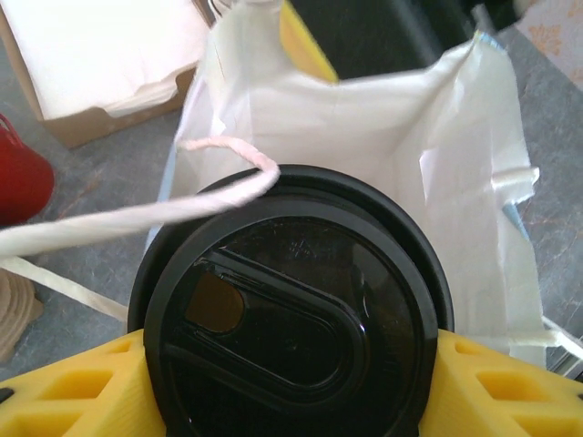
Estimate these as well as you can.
Judge whether the takeout coffee near [291, 310] lies more than 0.1 m away from the camera. Nope
The paper bag near [364, 137] or point [530, 35]: which one is nearer the camera? Tell me briefly. It looks like the paper bag near [364, 137] is nearer.
Say the depth of point [459, 393]. No need to be exact. Tell me briefly. 0.07 m or so.
Estimate, in the real 3D scene, the distance from the takeout coffee near [291, 310] to the paper bag near [364, 137]. No need to be exact. Tell me briefly. My estimate is 0.14 m.
closer one? point [370, 279] / point [35, 177]
Tell me briefly. Point [370, 279] is the nearer one.
How far is point [573, 208] from me, looking through this camera? No need to be exact. Tell me briefly. Maybe 0.43 m.
Need to know how much deeper point [20, 183] is than point [400, 240]. No need to be exact. Tell me briefly. Close to 0.26 m.
Estimate how far point [35, 177] lies from point [20, 183] in the physical scene. No need to be exact. Tell me briefly. About 0.02 m apart.
